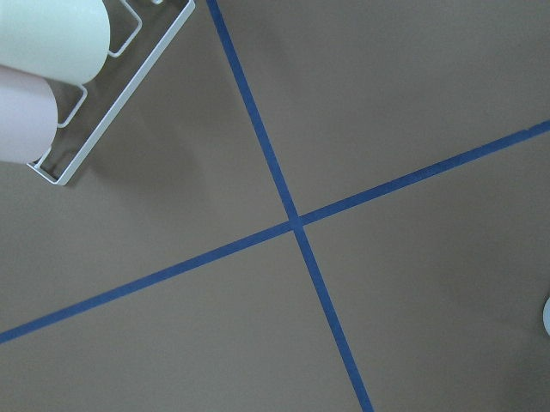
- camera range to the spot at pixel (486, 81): 38 cm.
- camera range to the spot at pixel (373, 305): 38 cm.
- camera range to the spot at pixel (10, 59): 27 cm.
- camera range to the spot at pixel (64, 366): 40 cm.
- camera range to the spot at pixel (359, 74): 39 cm.
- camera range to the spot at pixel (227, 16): 40 cm.
